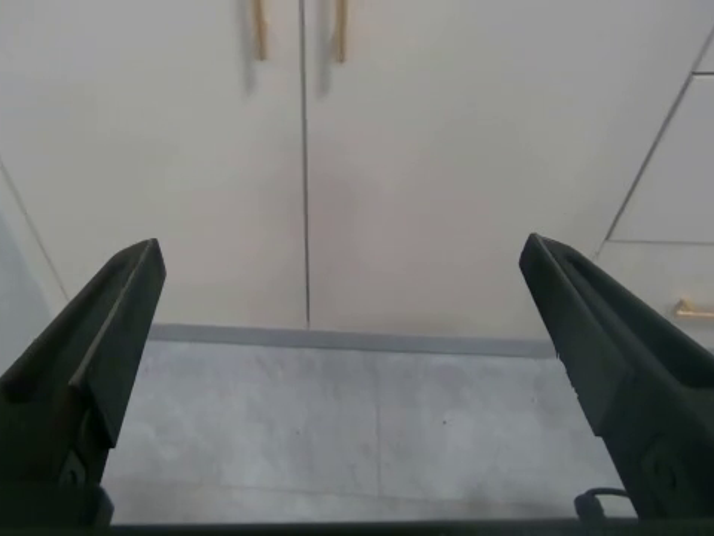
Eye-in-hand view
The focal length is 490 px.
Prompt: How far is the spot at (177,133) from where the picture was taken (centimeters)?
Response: about 55.3cm

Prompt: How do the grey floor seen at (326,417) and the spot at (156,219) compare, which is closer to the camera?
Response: the spot at (156,219)

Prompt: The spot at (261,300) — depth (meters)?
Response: about 0.744m

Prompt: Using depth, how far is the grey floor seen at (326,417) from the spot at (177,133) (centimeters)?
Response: about 49.9cm

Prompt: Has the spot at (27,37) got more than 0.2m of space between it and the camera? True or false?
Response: true

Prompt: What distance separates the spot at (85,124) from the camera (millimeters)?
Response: about 541mm

